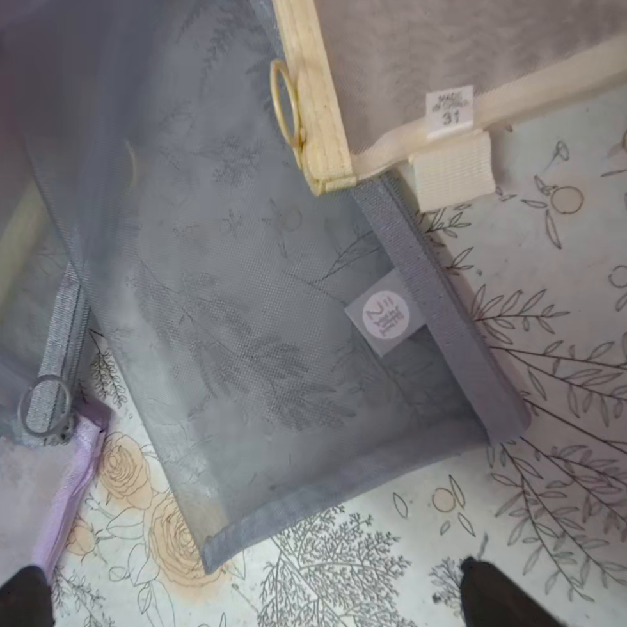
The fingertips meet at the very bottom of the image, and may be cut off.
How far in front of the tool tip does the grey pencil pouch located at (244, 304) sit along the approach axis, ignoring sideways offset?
0.098 m more.
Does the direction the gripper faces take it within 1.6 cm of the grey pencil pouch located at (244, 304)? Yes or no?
No.
